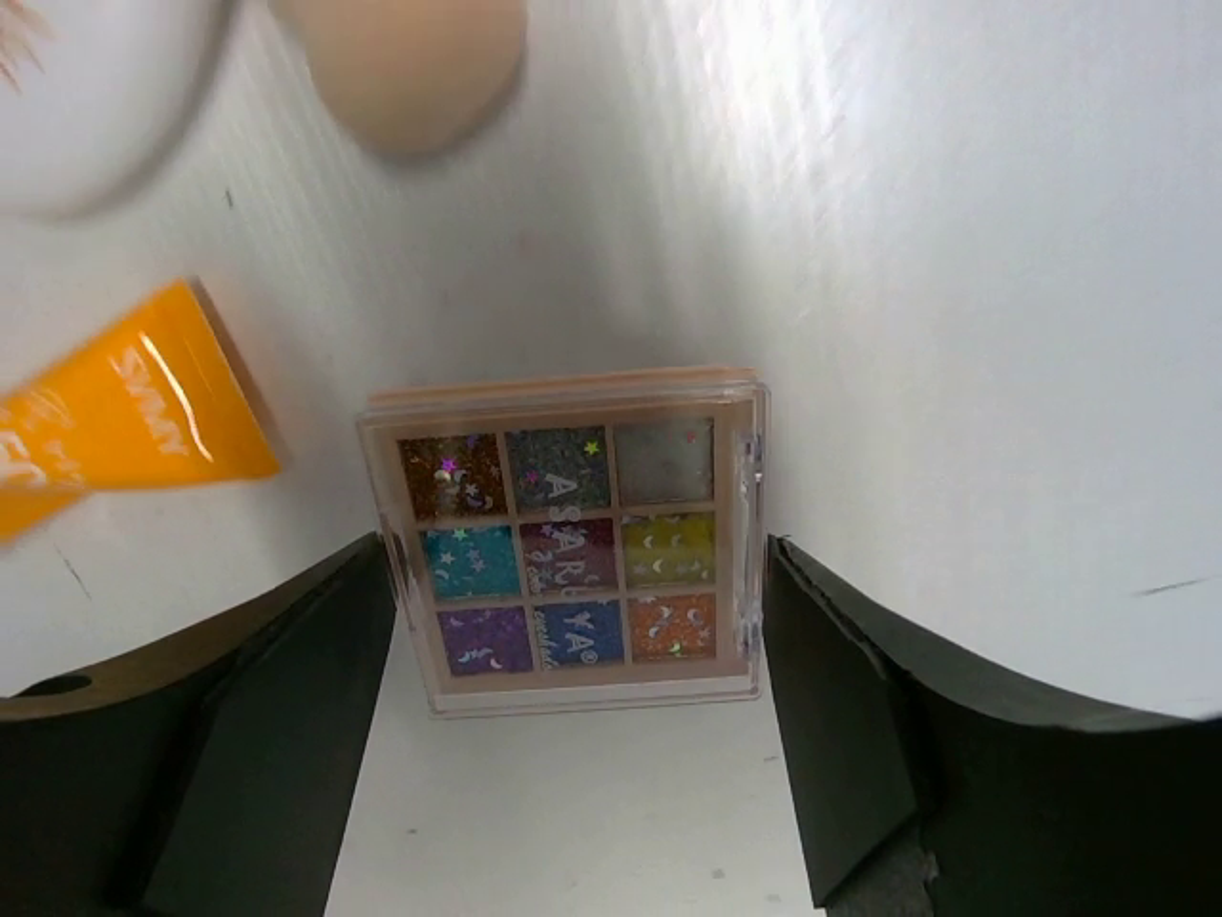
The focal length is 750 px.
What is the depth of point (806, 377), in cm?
17.0
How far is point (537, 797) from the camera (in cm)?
22.7
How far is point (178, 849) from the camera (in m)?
0.072
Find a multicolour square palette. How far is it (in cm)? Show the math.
Location: (575, 535)
Edges: (390, 557), (760, 529)
Size in the image = sqrt((760 - 390)^2 + (557 - 529)^2) = 371 px
Actual size: about 6.9 cm
Distance = focal length * actual size / size in the image = 750 * 6.9 / 371 = 13.9 cm
